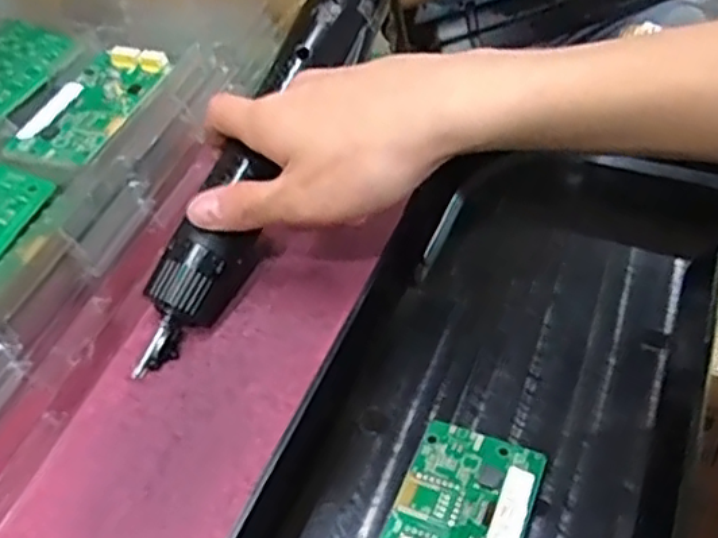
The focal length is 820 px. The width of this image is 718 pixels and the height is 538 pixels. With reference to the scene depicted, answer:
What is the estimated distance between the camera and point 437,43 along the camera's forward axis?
1.230m

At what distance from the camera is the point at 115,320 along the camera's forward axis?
382 mm

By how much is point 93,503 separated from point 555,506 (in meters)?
0.180

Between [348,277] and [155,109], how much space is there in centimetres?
12.6

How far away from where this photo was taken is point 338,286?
0.399 metres

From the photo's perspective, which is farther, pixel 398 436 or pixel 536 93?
pixel 398 436

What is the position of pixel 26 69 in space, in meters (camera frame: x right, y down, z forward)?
(-0.182, -0.110, 0.453)

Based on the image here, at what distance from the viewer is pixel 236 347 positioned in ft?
1.235

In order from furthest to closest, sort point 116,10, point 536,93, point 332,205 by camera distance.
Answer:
point 116,10 > point 332,205 > point 536,93

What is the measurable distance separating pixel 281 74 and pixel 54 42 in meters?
0.160

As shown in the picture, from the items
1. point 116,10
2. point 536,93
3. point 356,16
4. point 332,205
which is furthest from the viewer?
point 116,10

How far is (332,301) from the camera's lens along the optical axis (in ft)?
1.289

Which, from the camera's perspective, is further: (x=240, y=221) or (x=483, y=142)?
(x=240, y=221)

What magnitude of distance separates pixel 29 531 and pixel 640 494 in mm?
234

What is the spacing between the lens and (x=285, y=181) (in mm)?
338

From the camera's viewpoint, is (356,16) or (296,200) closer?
(296,200)

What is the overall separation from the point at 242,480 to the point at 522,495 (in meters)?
0.111

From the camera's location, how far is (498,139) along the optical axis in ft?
1.005

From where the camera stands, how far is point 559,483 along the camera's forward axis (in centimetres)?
31.5

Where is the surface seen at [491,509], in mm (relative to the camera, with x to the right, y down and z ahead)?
(49, 89, 302)

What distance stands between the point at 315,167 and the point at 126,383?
0.430 ft

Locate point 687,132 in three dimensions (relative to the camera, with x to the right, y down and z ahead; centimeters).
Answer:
(12.5, -5.2, 30.4)

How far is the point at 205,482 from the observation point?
1.090ft
